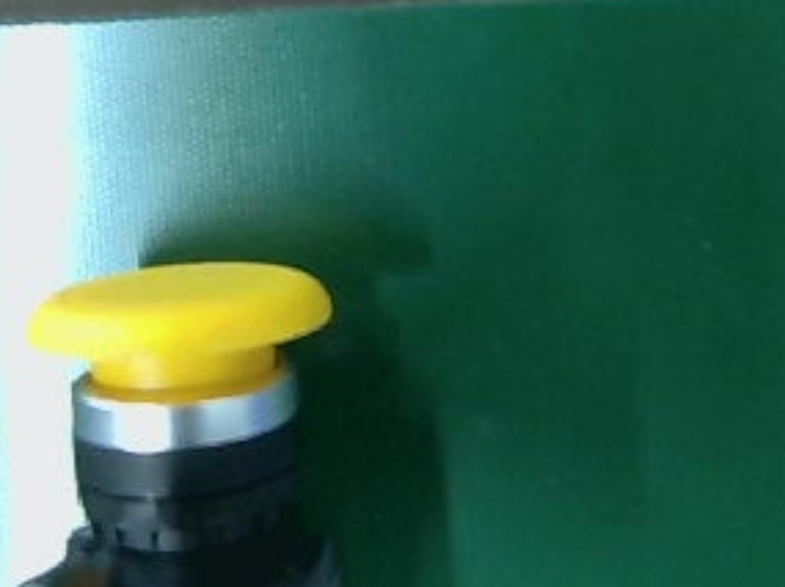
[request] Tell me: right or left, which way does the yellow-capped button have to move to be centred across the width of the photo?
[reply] right
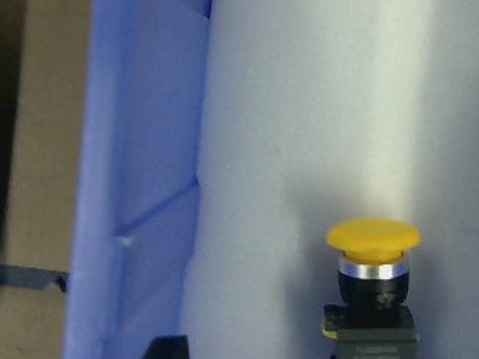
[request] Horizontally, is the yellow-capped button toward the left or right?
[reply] right
